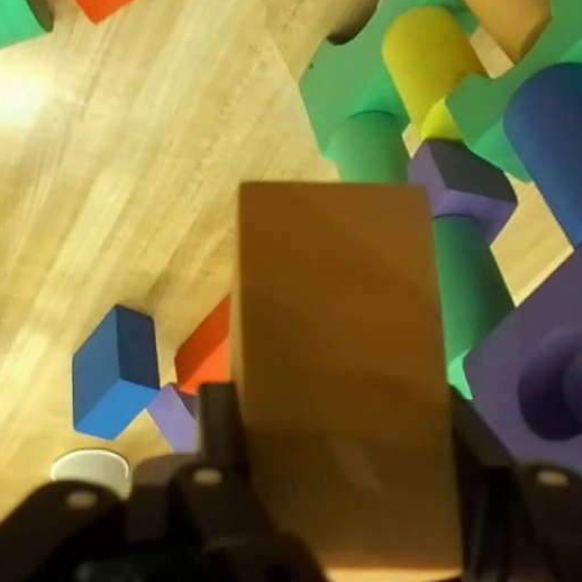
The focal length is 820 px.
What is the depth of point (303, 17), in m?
0.484
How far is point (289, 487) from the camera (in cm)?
14.3
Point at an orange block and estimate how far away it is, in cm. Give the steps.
Pixel: (335, 315)
Endpoints: (236, 396), (444, 373)
Size in pixels = √((444 - 236)² + (396 - 373)²) = 209 px
True size ≈ 3.9 cm
Distance from the camera = focal length · true size / size in pixels = 820 · 3.9 / 209 = 15.3 cm
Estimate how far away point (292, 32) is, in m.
0.491
